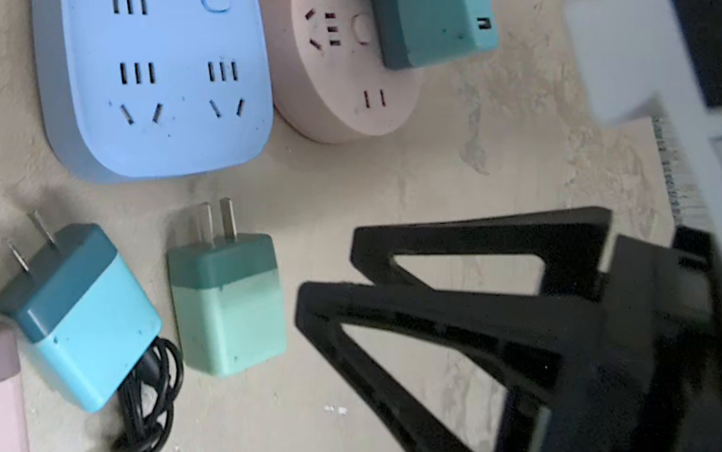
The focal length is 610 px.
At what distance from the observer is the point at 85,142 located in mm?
192

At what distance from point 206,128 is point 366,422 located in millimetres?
176

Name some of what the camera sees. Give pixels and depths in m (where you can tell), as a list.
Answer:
- pink round strip (344, 73): 0.303 m
- coiled black USB cable (142, 450)

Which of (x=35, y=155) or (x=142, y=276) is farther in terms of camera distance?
(x=142, y=276)

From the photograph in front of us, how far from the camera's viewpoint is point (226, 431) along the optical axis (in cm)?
27.7

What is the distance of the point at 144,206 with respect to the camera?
0.24 metres

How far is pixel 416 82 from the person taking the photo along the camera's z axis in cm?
34.9

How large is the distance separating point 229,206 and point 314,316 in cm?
8.3

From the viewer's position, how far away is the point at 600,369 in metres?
0.16

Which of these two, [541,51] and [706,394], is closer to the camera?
[706,394]

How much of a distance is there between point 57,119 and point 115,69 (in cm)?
2.7

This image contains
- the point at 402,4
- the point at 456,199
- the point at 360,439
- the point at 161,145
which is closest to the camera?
the point at 161,145

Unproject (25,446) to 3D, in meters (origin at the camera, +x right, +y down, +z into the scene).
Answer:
(-0.101, 0.065, 0.181)

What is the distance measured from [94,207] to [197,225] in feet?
0.17

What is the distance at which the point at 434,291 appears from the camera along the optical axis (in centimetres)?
19.4

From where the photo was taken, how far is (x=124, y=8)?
20.3 centimetres

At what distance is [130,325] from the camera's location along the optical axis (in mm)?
210

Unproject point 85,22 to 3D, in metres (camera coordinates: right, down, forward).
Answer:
(-0.092, -0.064, 0.191)
